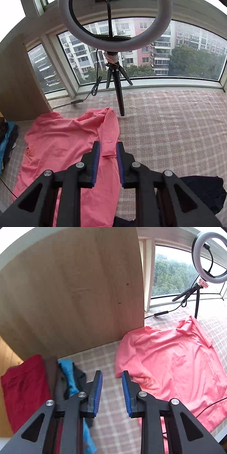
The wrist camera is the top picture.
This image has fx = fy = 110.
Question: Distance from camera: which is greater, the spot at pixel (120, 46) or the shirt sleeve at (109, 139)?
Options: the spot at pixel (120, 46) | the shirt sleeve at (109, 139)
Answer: the shirt sleeve at (109, 139)

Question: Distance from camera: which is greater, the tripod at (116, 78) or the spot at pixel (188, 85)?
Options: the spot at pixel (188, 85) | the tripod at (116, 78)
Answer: the spot at pixel (188, 85)

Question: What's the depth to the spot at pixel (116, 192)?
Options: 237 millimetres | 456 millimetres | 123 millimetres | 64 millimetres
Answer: 237 millimetres

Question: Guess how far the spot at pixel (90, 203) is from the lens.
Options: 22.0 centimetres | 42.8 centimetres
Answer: 22.0 centimetres

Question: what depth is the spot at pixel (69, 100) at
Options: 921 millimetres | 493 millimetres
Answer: 493 millimetres

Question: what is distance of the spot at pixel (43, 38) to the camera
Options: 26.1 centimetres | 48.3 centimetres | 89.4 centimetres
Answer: 26.1 centimetres

